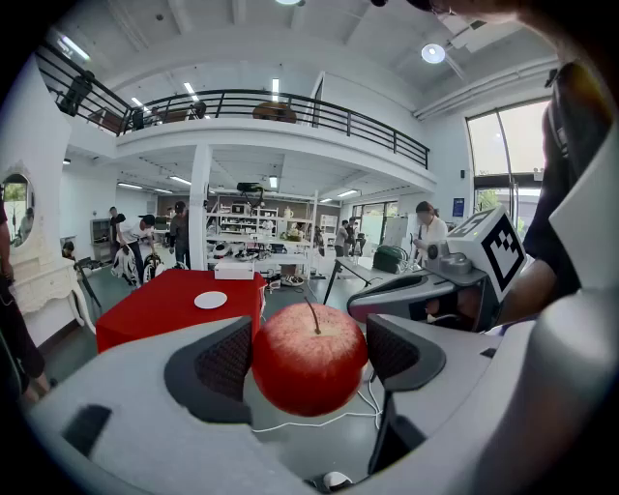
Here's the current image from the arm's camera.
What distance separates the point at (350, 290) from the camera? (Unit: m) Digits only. 2.7
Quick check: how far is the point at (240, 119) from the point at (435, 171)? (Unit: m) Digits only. 4.7
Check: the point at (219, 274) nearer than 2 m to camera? Yes.
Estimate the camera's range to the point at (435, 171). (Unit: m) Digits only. 3.0
